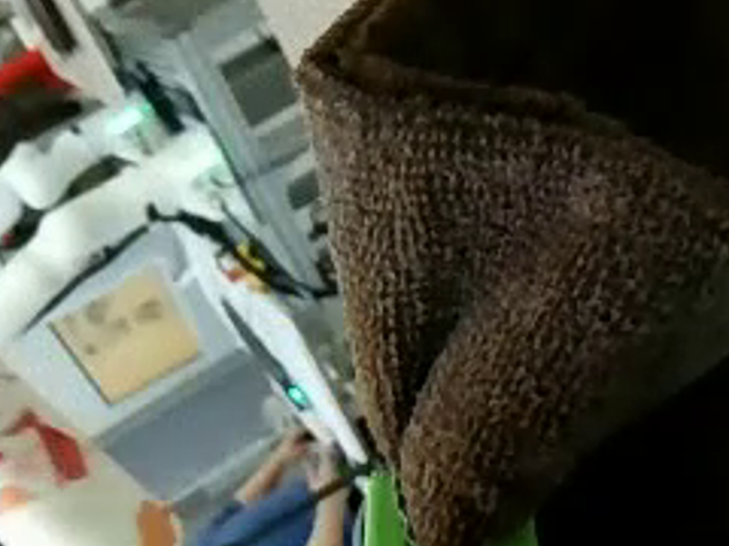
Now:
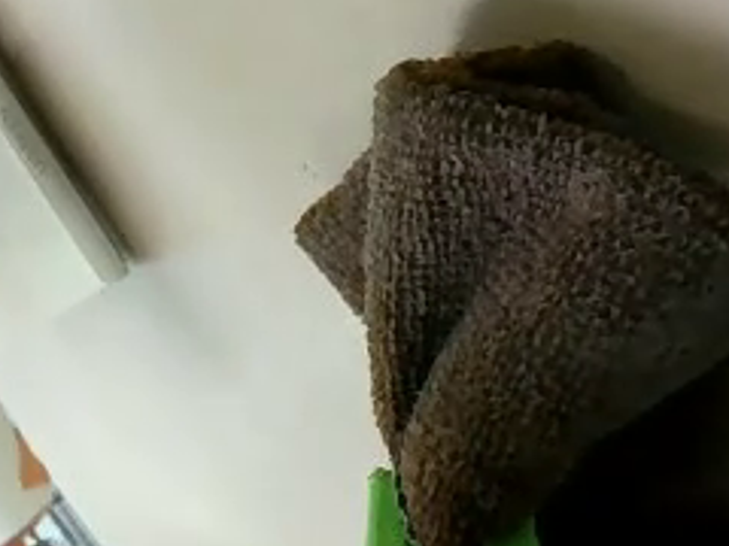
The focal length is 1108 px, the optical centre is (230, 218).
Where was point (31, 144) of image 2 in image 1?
out of view
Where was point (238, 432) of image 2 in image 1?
out of view
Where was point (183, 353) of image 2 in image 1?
out of view
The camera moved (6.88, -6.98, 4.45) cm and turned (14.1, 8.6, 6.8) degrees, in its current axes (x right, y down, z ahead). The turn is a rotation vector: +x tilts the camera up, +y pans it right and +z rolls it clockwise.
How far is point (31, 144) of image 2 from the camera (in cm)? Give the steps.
Same point in image 1: out of view, so can't triangulate
Depth ≈ 32.7 cm
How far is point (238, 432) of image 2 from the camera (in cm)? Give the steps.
Same point in image 1: out of view, so can't triangulate
Depth ≈ 36.1 cm
